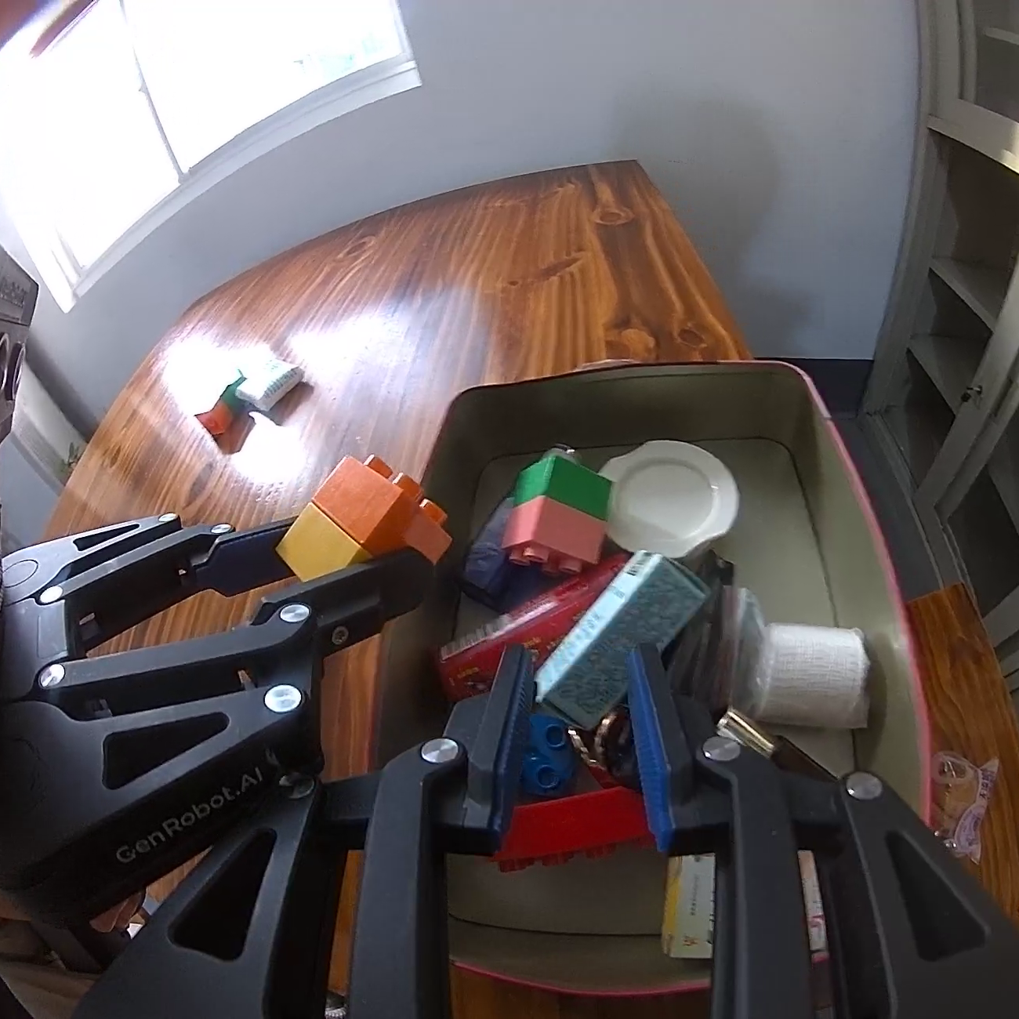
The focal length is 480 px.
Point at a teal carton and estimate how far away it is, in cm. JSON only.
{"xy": [621, 636], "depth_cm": 15.4}
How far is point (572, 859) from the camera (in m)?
0.15
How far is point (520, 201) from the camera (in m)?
0.54
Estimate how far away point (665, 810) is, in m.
0.07
